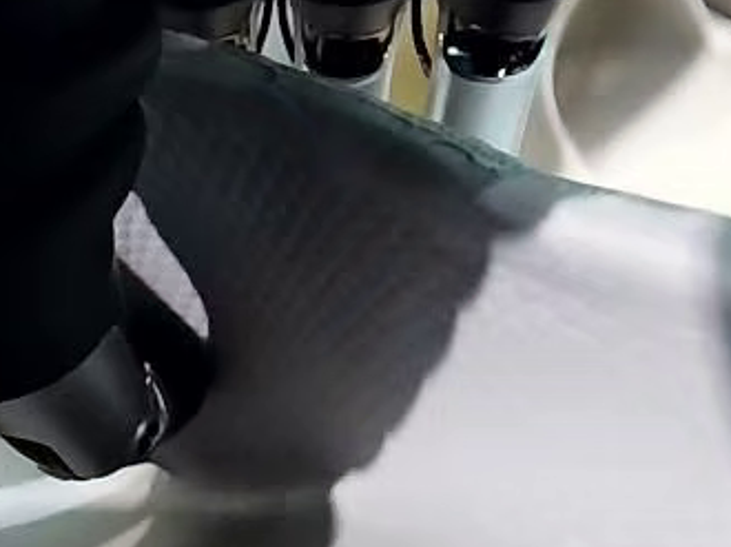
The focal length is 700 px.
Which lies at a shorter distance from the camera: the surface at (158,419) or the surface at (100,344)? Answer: The surface at (100,344)
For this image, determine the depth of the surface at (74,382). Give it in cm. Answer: Approx. 8 cm
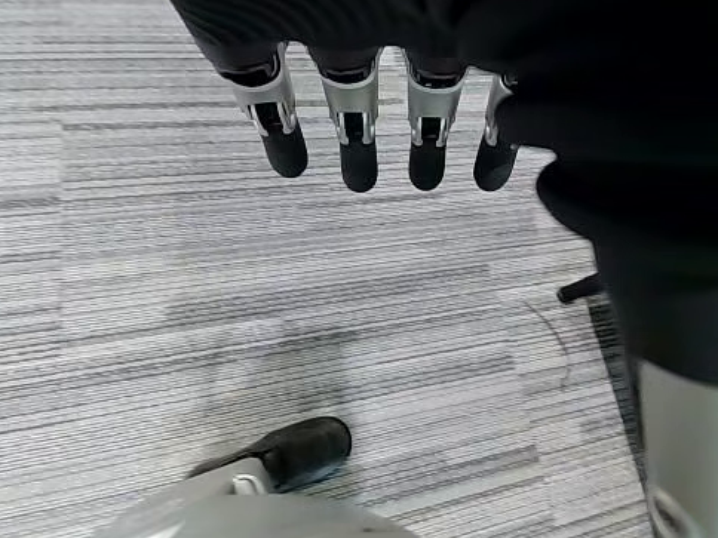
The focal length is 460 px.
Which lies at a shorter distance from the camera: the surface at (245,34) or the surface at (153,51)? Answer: The surface at (245,34)
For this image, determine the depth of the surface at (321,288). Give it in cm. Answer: Approx. 58 cm
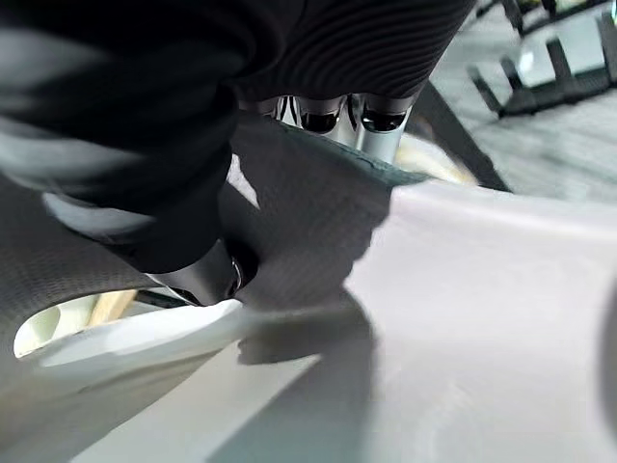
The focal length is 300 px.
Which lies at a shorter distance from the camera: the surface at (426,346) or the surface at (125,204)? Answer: The surface at (125,204)
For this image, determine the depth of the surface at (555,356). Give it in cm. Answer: Approx. 8 cm
